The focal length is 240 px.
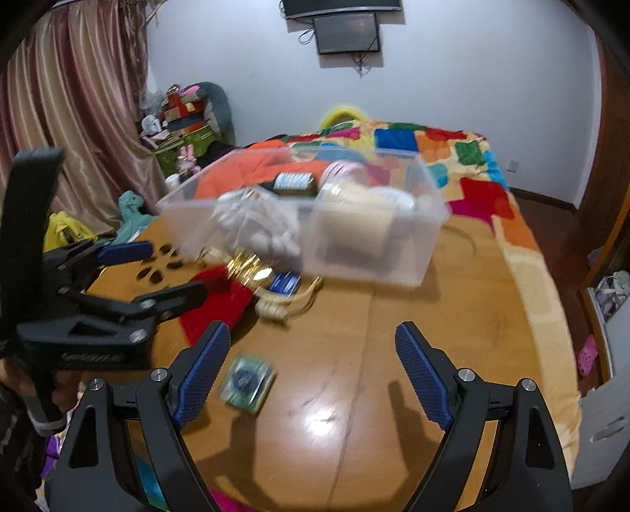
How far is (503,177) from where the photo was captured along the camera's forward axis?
0.511m

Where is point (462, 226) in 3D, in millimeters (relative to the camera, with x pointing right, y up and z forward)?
(195, 45, 266)

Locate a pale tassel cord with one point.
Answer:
(276, 311)

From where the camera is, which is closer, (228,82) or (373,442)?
(373,442)

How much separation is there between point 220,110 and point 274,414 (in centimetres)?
191.1

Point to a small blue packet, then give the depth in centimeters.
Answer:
[286,282], 20.5 centimeters

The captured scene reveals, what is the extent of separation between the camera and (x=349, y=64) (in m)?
1.167

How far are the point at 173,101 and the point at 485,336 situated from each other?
1.965 metres

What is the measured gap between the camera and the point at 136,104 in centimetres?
129.7

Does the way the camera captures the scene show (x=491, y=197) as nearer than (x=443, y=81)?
Yes

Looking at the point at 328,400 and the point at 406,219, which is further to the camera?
the point at 406,219

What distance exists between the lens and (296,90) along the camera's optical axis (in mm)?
1385

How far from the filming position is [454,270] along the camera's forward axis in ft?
0.691

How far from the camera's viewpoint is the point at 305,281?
21.4 cm

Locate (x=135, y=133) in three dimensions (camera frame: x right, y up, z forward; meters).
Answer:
(-1.369, 1.004, 1.341)

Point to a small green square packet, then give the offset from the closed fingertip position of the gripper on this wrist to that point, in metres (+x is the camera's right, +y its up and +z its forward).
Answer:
[248, 382], offset (-0.039, -0.038, 0.004)

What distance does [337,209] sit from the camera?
0.165m

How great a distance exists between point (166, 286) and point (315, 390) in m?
0.186

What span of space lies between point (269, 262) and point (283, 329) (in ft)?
0.238

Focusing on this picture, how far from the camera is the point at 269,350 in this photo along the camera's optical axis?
0.164 metres
